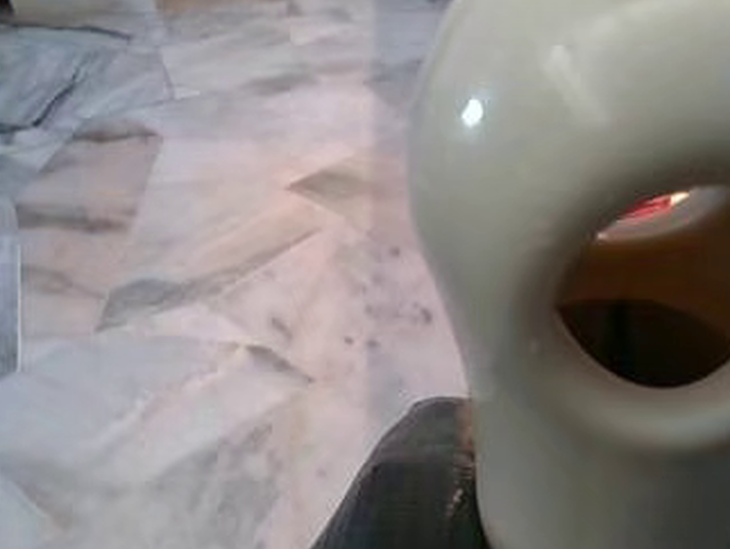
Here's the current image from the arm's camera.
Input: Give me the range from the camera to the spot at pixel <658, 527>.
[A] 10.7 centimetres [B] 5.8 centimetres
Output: [B] 5.8 centimetres
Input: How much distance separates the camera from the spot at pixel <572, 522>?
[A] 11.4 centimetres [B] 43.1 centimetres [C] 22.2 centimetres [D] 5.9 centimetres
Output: [D] 5.9 centimetres
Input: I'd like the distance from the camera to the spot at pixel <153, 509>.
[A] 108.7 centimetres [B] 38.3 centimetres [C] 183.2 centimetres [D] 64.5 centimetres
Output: [A] 108.7 centimetres
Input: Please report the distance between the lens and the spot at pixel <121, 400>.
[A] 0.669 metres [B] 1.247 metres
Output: [B] 1.247 metres
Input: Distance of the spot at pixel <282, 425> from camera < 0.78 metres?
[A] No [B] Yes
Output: [A] No
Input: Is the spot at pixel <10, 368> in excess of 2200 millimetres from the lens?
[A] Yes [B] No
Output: [B] No
